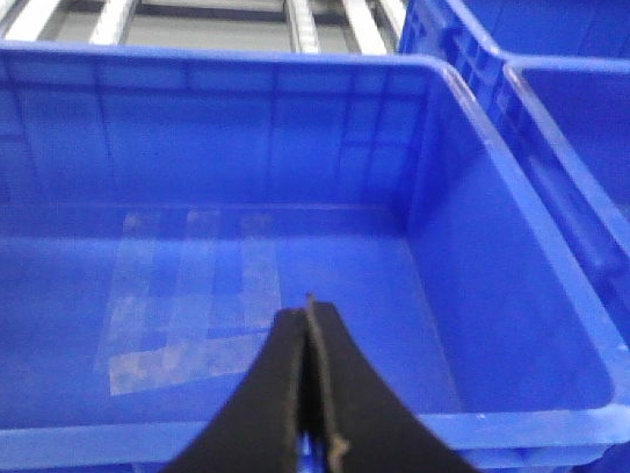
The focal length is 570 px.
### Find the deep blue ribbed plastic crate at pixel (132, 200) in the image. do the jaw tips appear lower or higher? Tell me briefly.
In the image, the jaw tips appear lower than the deep blue ribbed plastic crate at pixel (132, 200).

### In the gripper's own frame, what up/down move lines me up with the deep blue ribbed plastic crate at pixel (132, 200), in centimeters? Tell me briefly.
Go 11.4 centimeters down.

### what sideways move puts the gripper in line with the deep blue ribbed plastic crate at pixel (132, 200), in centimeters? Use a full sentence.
The TCP must translate sideways to align with the deep blue ribbed plastic crate at pixel (132, 200), by 14.8 centimeters left.

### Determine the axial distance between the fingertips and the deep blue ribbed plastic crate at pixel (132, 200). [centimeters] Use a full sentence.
The approach depth from the fingertips to the deep blue ribbed plastic crate at pixel (132, 200) is about 37.8 centimeters.

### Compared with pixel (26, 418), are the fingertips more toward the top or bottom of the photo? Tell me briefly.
The fingertips are closer to the top edge than pixel (26, 418).

